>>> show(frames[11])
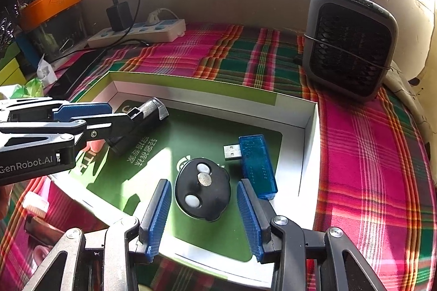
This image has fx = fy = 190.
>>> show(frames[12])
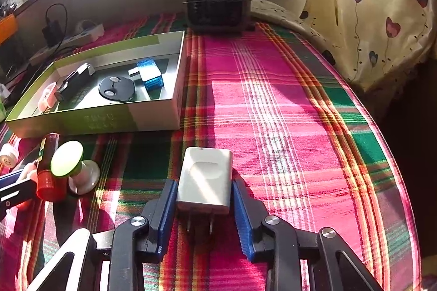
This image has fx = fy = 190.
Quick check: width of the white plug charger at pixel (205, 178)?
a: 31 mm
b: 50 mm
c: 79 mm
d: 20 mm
a
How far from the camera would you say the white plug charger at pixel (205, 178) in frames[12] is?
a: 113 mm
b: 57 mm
a
